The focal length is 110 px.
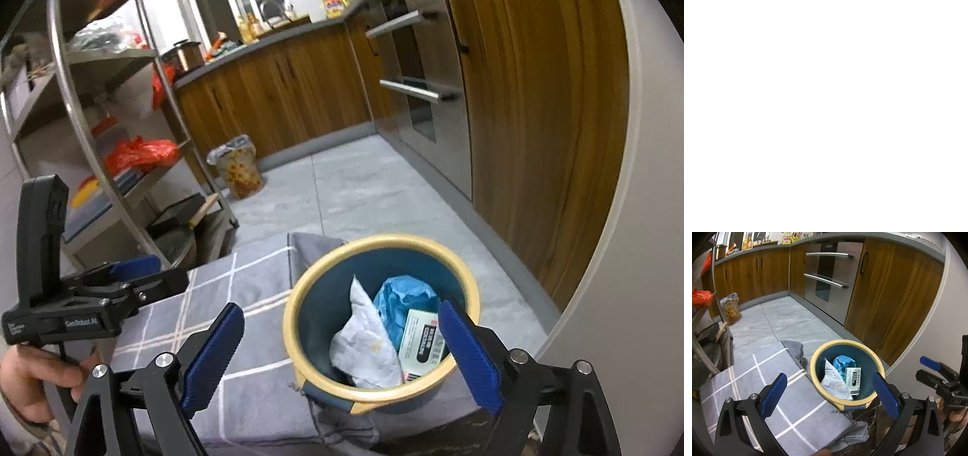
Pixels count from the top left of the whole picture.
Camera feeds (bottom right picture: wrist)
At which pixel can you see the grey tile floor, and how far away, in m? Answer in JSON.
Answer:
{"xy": [788, 318], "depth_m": 0.959}

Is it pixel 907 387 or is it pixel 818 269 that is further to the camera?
pixel 818 269

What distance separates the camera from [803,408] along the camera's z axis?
0.828ft

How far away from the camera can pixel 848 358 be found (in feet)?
1.495

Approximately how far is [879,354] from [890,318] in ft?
0.786

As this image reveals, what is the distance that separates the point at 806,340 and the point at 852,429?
647 millimetres

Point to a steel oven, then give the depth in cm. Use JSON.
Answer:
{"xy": [830, 280], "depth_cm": 67.0}

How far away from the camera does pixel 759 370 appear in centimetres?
30.8

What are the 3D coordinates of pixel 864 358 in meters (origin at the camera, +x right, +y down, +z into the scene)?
(0.151, 0.056, 0.421)

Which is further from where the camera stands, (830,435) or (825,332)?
(825,332)

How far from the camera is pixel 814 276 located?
0.724 metres

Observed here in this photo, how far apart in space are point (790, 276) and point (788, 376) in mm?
1364

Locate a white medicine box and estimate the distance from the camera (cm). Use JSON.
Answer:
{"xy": [853, 380], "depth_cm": 43.7}

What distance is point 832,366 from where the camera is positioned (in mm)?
428

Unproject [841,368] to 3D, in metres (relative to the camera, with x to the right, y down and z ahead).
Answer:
(0.053, 0.097, 0.429)

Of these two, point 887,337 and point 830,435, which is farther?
point 887,337

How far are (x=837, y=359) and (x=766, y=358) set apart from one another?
0.933 feet

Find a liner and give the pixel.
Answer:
(731, 309)

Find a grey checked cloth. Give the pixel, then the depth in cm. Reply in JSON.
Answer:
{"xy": [788, 406], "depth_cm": 24.9}

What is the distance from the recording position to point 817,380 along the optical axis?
28.8 centimetres

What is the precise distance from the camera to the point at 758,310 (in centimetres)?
102.7

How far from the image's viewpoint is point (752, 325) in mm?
824

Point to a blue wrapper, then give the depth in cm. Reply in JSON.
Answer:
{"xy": [843, 362], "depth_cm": 43.4}
